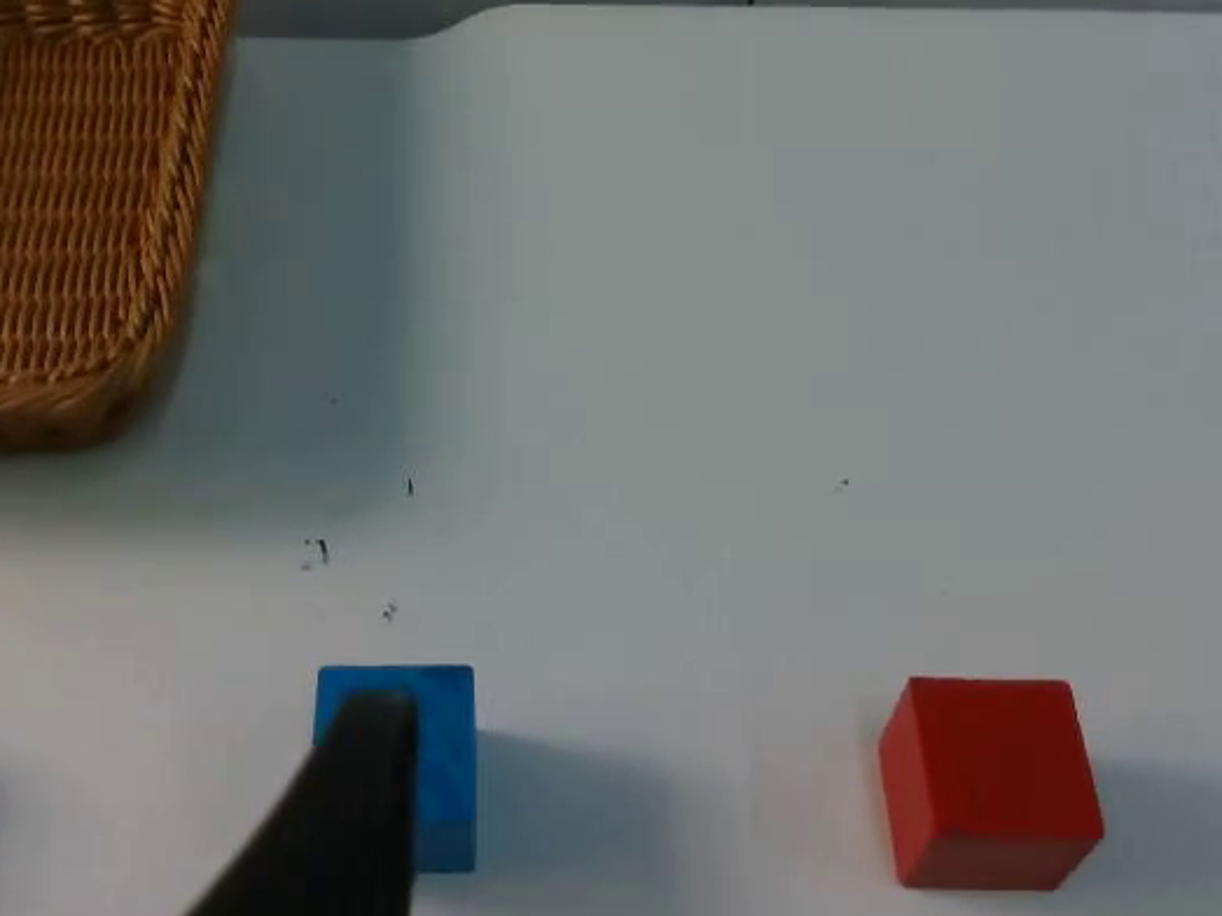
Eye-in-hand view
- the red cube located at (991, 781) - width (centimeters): 6.4
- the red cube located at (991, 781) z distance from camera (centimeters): 41.6
